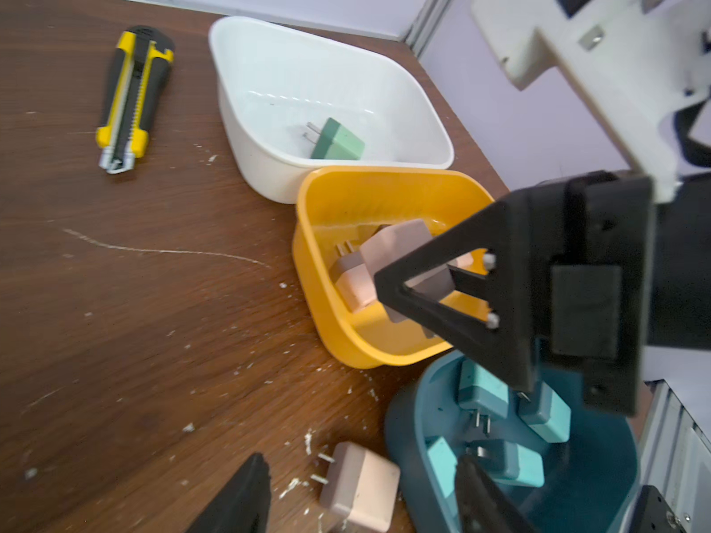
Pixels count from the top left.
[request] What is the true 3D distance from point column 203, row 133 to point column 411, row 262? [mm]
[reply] around 259mm
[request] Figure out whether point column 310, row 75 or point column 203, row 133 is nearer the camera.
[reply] point column 203, row 133
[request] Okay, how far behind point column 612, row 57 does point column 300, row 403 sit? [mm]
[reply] around 124mm
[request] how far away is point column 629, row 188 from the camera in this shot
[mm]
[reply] around 79mm
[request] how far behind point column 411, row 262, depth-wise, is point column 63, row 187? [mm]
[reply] around 80mm
